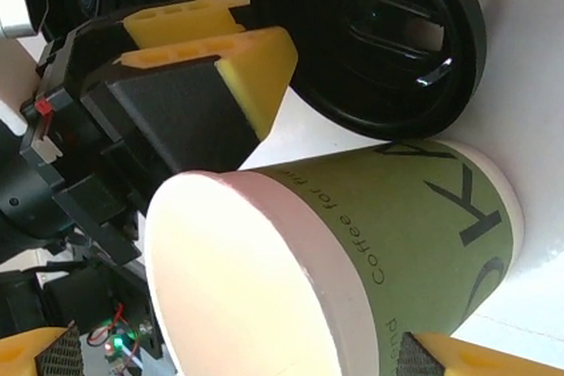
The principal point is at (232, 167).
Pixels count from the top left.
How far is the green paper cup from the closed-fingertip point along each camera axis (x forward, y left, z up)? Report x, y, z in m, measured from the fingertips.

(0.051, -0.052, 0.021)

